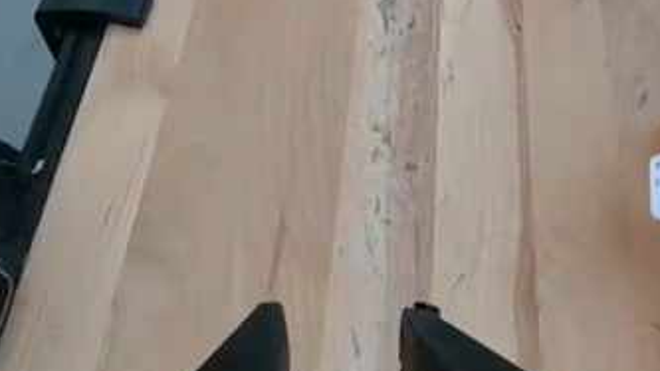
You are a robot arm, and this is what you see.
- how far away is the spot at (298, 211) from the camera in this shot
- 30.6 centimetres
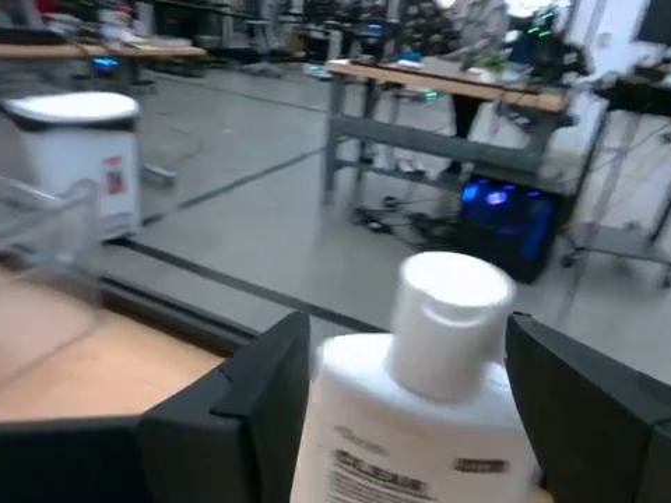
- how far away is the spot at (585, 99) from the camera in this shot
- 249.5 centimetres
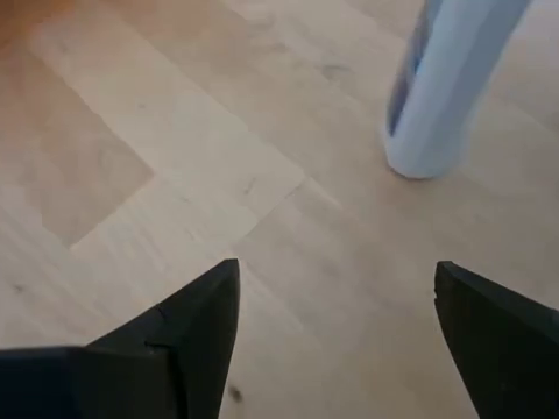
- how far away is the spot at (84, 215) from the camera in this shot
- 17.8 centimetres
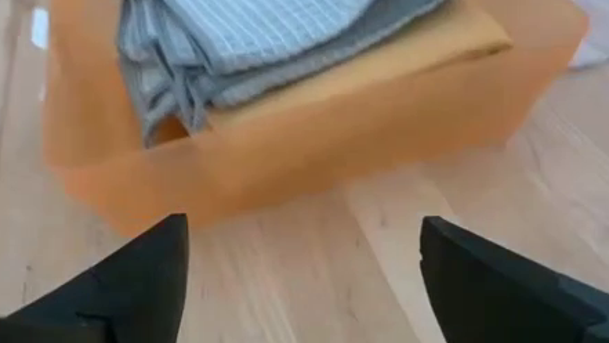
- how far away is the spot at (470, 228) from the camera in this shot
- 22.3 centimetres
